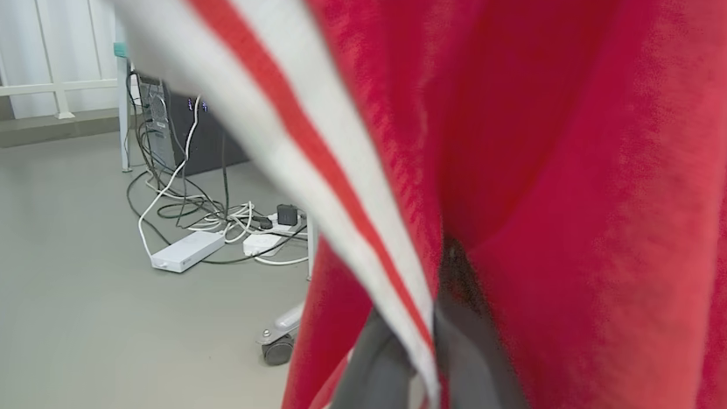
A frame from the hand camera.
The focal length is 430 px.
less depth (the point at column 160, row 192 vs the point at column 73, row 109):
The point at column 160, row 192
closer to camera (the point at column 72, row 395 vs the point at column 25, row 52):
The point at column 72, row 395
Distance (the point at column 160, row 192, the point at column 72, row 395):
1.0m
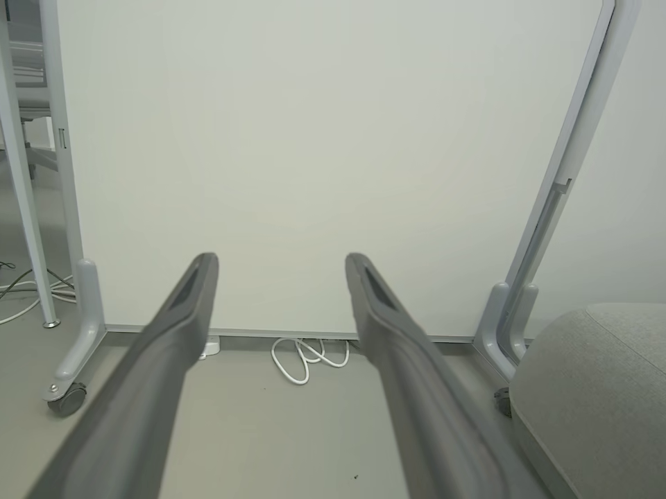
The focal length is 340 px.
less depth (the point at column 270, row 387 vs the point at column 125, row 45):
The point at column 125, row 45
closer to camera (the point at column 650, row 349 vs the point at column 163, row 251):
The point at column 650, row 349
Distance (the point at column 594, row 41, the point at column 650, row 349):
0.6m
